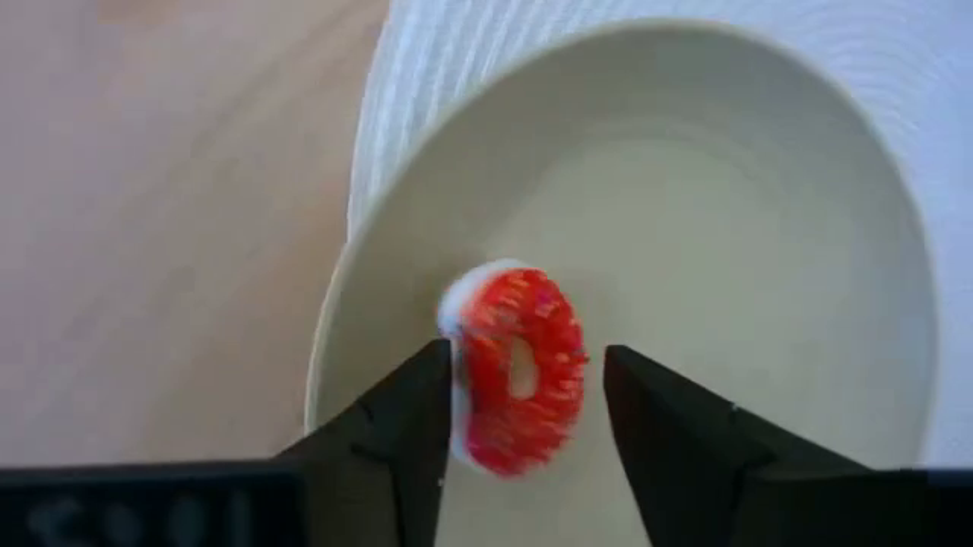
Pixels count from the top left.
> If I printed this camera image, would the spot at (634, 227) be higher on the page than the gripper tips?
Yes.
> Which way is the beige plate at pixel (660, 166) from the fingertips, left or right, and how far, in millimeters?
Around 40 mm right.
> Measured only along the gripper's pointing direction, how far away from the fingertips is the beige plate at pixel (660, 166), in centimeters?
Roughly 5.3 cm.
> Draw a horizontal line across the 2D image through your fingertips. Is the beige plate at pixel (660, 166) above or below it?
In the 2D image, the beige plate at pixel (660, 166) is above the fingertips.
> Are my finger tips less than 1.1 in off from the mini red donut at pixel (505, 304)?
yes
